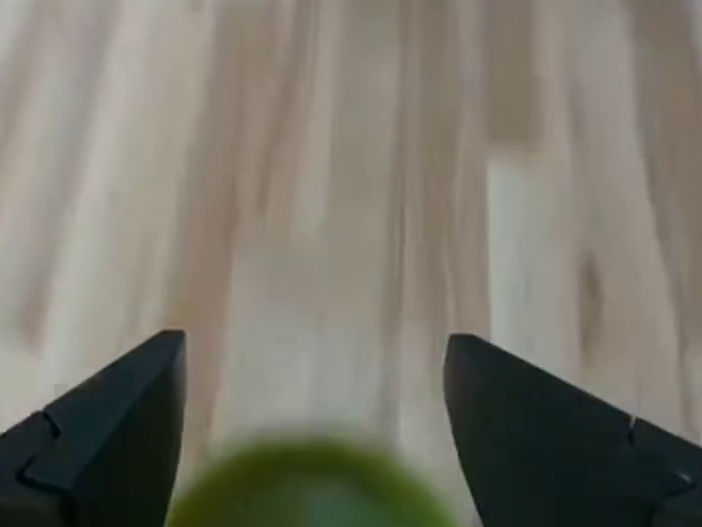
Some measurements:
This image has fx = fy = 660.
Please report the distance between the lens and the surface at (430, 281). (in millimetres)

334 millimetres

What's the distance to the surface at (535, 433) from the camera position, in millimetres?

81 millimetres

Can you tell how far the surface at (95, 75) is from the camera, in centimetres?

36.1 centimetres

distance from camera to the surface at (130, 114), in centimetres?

35.4 centimetres

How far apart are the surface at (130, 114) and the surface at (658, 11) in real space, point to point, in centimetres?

31.7 centimetres

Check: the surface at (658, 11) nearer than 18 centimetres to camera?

No

